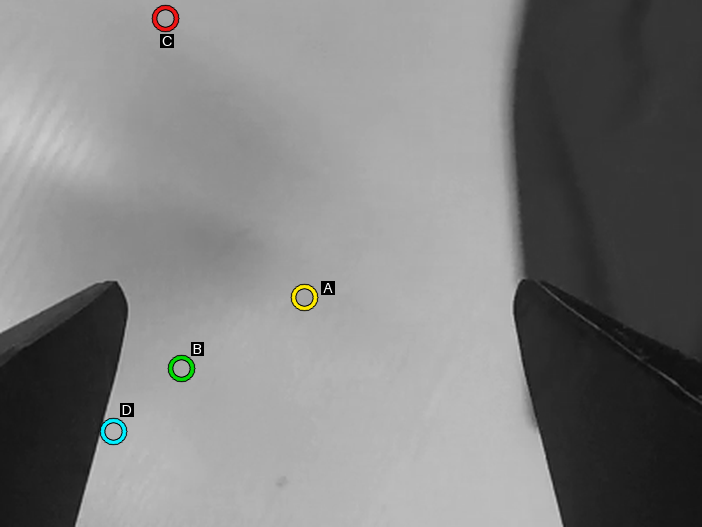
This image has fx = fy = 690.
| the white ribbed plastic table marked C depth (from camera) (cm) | 26.0 |
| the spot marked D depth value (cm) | 27.8 |
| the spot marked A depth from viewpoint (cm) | 29.5 |
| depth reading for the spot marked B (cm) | 28.3 |
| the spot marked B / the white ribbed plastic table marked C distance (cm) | 14.1 |
